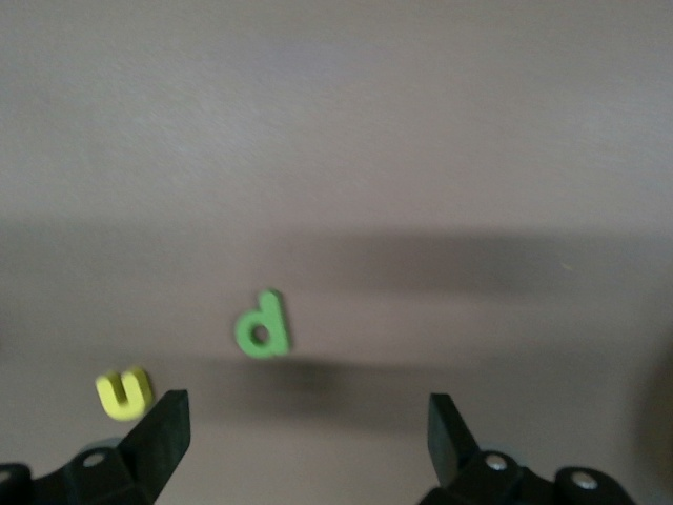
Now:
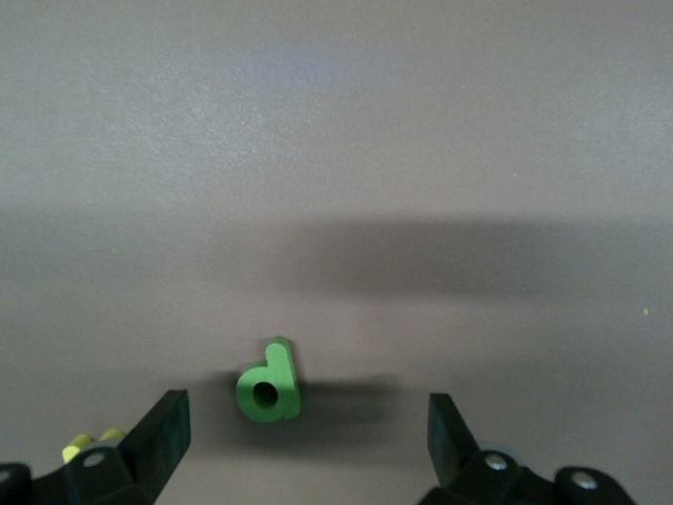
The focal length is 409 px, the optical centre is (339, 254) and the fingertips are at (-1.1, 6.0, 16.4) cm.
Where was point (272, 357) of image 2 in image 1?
[265, 303]
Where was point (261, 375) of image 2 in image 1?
[255, 317]
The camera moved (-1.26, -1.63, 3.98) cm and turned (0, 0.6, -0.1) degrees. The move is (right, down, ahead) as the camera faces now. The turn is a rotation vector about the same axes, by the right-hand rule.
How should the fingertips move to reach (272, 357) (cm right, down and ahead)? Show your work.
Match in image 1: (265, 303)
Lens distortion: small
Without the rotation = (265, 303) rotated by (0, -0.6, 0.1) degrees = (260, 303)
Parallax in y = 303 - 357 = -54 px
Pixels from centre = 303 - 254 = 49 px
Depth = (focal length * move down - pixels from centre * move ahead) / parallax = (409 * (-1.63) - 49 * 3.98) / (-54) = (-666.67 - 195.02) / (-54) = -861.69 / (-54) = 16.0 cm
Right of the camera = (x - centre x) * depth / focal length = (272 - 339) * 16.0 / 409 = -2.6 cm
Down from the camera = (y - centre y) * depth / focal length = (357 - 254) * 16.0 / 409 = 4.0 cm
Offset = (right, down, depth) - fingertips = (-2.6, 4.0, 16.0) - (-1.1, 6.0, 16.4) = (-1.5, -2.0, -0.4) cm
Between the fingers? no
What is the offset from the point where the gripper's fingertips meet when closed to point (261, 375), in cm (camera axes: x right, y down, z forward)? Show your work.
Match in image 1: (255, 317)
Lens distortion: small
Without the rotation = (255, 317) rotated by (0, -0.6, 0.1) degrees = (250, 317)
Parallax in y = 317 - 375 = -58 px
Pixels from centre = 317 - 254 = 63 px
Depth = (focal length * move down - pixels from centre * move ahead) / parallax = (409 * (-1.63) - 63 * 3.98) / (-58) = (-666.67 - 250.74) / (-58) = -917.41 / (-58) = 15.8 cm
Right of the camera = (x - centre x) * depth / focal length = (261 - 339) * 15.8 / 409 = -3.0 cm
Down from the camera = (y - centre y) * depth / focal length = (375 - 254) * 15.8 / 409 = 4.7 cm
Offset = (right, down, depth) - fingertips = (-3.0, 4.7, 15.8) - (-1.1, 6.0, 16.4) = (-1.9, -1.3, -0.6) cm
Between the fingers? maybe
